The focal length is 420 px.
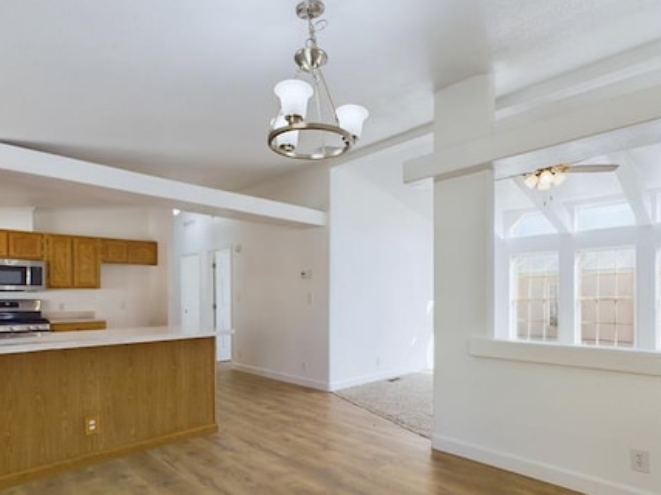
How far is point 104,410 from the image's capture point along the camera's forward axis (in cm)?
311

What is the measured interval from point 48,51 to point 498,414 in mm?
3741

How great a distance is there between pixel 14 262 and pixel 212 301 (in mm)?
2899

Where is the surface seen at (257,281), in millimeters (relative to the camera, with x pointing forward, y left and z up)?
(6265, 1114, -544)

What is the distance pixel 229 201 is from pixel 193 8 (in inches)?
86.9

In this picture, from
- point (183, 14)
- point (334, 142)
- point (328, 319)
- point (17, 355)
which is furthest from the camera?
point (328, 319)

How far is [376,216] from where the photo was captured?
19.4 ft

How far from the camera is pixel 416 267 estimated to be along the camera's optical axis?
21.4ft

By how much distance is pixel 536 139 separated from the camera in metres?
2.72

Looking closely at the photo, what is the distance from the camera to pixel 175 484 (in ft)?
8.53

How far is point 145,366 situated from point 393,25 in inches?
120

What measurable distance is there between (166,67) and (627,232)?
6.20 metres

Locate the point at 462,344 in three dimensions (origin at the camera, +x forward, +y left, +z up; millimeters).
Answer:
(3160, -1015, -763)

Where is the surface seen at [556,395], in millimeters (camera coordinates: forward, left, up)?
(2678, -1489, -988)

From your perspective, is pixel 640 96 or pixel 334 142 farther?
pixel 334 142

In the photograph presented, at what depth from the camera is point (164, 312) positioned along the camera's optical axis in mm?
7047

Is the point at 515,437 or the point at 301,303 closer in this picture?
the point at 515,437

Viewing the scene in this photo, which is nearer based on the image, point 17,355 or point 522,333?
point 17,355

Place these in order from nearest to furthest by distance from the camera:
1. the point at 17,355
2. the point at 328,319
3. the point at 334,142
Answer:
the point at 17,355
the point at 334,142
the point at 328,319

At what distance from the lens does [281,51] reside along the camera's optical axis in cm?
269

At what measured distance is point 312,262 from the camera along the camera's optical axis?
5420 millimetres

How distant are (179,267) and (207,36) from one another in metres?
5.72

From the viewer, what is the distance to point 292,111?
2.19m
